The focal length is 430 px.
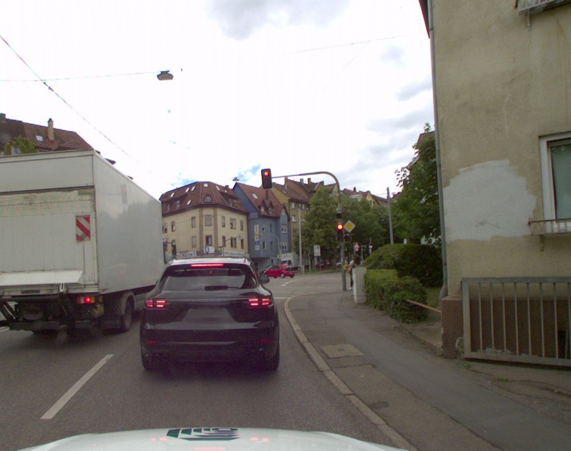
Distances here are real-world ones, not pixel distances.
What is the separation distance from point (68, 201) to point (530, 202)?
688 cm

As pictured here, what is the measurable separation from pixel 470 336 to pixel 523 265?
3.80 feet

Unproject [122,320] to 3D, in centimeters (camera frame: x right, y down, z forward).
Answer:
(-359, 202, 881)

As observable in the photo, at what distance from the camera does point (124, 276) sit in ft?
28.1

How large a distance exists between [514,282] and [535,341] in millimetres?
781

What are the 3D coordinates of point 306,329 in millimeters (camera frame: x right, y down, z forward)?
(325, 2114, 8948)

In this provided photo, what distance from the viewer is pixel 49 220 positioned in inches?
269

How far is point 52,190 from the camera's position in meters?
6.90

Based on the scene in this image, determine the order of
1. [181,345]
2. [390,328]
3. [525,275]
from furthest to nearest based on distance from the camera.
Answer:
1. [390,328]
2. [525,275]
3. [181,345]

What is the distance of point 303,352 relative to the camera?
24.0 ft

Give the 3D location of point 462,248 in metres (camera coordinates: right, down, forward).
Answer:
(2.42, 0.37, 6.91)

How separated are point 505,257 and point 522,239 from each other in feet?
1.00

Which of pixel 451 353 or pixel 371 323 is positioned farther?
pixel 371 323

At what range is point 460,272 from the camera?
22.6 ft

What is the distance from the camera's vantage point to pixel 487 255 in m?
6.78

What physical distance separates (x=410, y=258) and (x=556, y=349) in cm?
1100

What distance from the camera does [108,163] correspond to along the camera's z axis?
8.07 metres

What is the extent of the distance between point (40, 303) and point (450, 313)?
722 centimetres

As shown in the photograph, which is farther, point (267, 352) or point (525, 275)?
point (525, 275)

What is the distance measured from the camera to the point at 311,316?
1088cm

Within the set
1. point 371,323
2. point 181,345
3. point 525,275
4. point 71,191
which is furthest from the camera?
point 371,323

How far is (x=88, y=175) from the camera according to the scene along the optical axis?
7017 mm

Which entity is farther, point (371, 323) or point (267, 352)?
point (371, 323)
